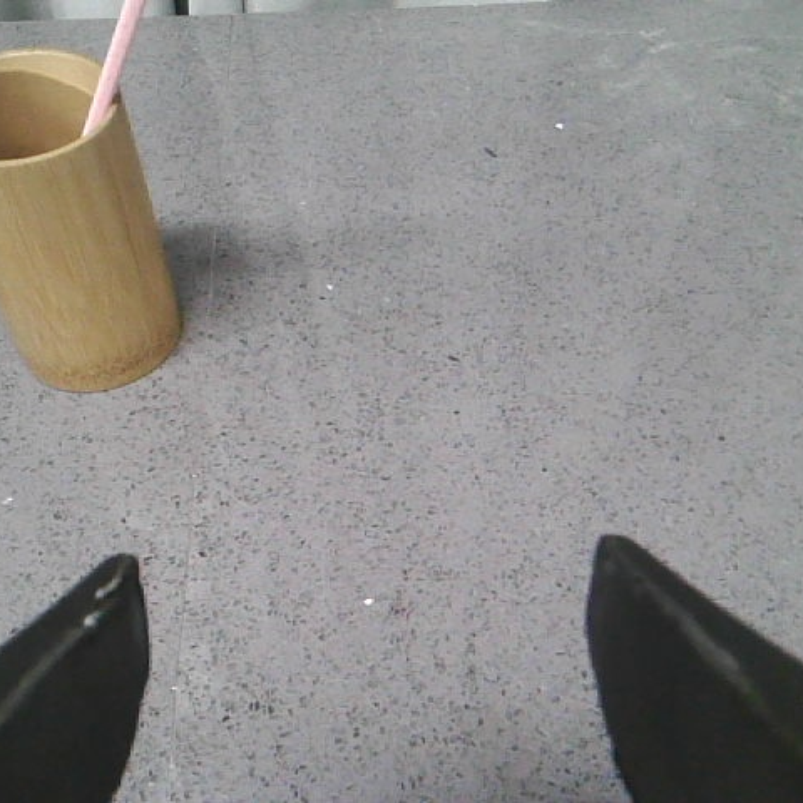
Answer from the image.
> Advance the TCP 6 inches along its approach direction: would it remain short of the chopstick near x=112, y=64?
Yes
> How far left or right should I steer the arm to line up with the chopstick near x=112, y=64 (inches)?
Left: 3.7 inches
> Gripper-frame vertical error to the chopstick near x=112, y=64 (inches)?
Up: 2.9 inches
